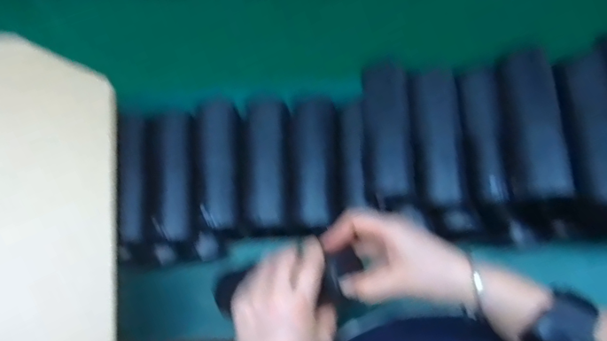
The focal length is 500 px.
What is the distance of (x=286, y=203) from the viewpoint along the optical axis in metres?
0.58

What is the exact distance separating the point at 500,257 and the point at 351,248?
253mm

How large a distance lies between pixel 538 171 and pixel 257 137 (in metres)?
0.31

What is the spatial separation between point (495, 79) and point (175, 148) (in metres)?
0.37

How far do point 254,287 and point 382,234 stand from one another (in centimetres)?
12.4

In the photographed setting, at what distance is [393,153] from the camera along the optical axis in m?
0.55

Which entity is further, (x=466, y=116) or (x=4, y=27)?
(x=4, y=27)

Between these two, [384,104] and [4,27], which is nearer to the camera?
[384,104]

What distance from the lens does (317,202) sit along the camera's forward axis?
57.8 centimetres

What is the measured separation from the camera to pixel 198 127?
2.026 ft

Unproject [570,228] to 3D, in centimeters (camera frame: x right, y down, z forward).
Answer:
(32.6, 7.1, 62.1)

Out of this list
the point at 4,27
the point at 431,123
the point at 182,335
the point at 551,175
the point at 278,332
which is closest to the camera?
the point at 278,332

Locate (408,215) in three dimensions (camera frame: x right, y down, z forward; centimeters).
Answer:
(11.9, 5.2, 57.1)

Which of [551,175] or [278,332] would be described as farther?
[551,175]

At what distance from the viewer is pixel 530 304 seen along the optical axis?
0.39 metres

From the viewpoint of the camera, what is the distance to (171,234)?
22.03 inches

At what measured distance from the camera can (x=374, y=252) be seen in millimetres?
482

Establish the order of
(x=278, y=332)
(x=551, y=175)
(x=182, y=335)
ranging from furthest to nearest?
(x=182, y=335), (x=551, y=175), (x=278, y=332)

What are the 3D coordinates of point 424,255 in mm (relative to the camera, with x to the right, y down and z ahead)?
(104, 73, 429)

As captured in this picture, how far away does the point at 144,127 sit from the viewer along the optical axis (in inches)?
24.13

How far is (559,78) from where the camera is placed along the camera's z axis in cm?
52.5

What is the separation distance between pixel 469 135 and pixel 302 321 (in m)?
0.28

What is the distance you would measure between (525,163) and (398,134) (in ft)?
0.43
